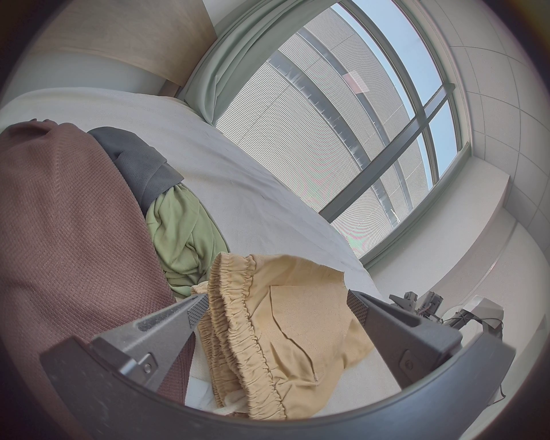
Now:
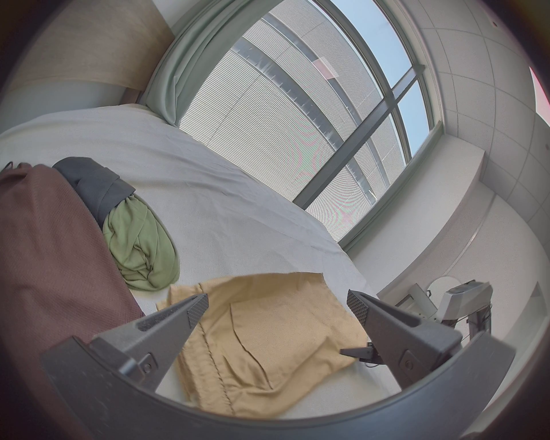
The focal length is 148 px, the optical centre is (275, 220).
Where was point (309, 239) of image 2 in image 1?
[337, 253]
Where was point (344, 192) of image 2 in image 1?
[370, 209]
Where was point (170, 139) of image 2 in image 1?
[209, 136]
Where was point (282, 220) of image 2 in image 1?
[314, 231]
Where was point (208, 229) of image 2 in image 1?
[254, 232]
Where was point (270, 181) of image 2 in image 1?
[299, 191]
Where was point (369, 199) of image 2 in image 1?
[390, 220]
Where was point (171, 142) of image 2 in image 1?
[211, 139]
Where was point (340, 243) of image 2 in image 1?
[361, 260]
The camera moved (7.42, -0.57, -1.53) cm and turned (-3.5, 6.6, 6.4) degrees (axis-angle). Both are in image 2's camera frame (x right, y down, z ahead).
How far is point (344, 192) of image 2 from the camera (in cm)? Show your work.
Same point in image 1: (370, 209)
Lens distortion: too large to triangulate
Depth ≈ 158.9 cm
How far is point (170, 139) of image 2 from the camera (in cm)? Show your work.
Same point in image 1: (209, 136)
Lens distortion: too large to triangulate
Depth ≈ 52.0 cm
